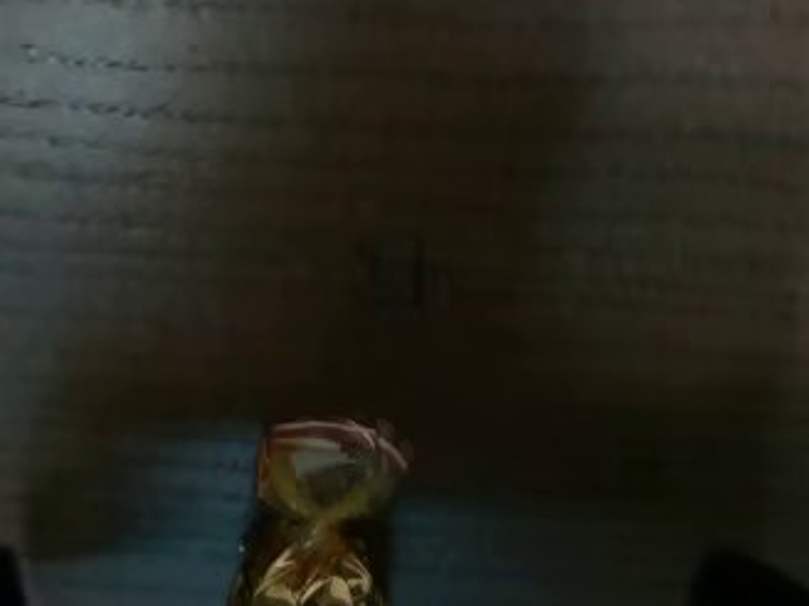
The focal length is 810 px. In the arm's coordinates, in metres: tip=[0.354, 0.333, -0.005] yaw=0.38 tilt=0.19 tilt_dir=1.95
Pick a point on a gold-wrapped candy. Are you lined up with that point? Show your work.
Gold-wrapped candy: pixel (319, 577)
Where the gripper would land: (372, 537)
Offset right in the image: about -0.006 m
Offset up in the image: about 0.000 m
Image right, in the arm's axes = (cos(yaw), sin(yaw)) = (cos(0.38), sin(0.38)) = (0.929, 0.371)
Image up, in the arm's axes = (-sin(yaw), cos(yaw)) = (-0.371, 0.929)
Move = offset right * image right + offset up * image up = -0.006 * (0.929, 0.371) + 0.000 * (-0.371, 0.929) = (-0.006, -0.002) m
Goal = tip + move = (0.354, 0.333) + (-0.006, -0.002) = (0.348, 0.331) m
Distance to move = sqrt((-0.006)^2 + (-0.002)^2) = 0.006 m
Lined up (within 0.02 m)? 0.006 < 0.02, so yes
